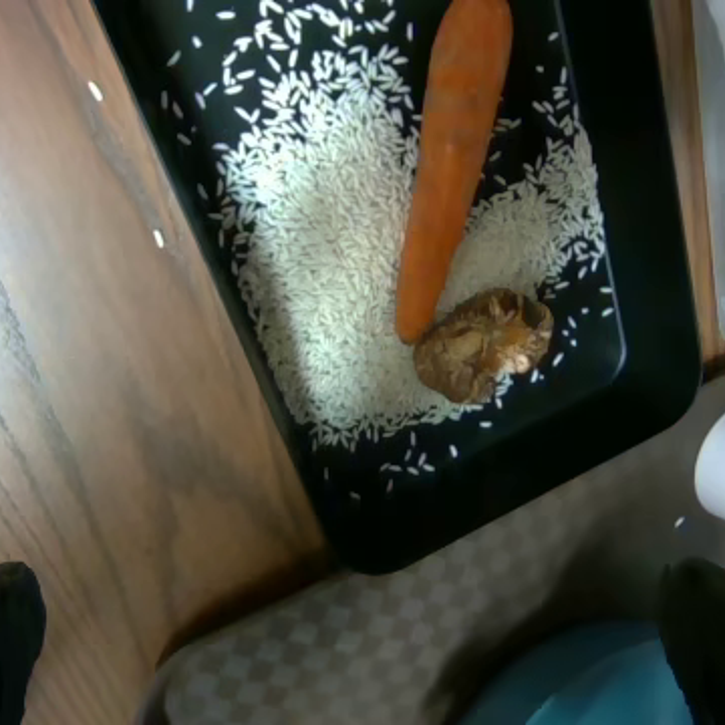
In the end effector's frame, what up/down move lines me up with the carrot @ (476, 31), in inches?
3.0 inches up
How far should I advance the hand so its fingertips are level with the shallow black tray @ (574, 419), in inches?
8.3 inches
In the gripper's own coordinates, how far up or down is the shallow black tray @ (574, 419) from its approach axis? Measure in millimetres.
96 millimetres down
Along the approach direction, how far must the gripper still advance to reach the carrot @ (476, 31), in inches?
7.6 inches
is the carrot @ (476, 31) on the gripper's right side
yes
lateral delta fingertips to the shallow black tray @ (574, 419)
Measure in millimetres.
110 millimetres to the right
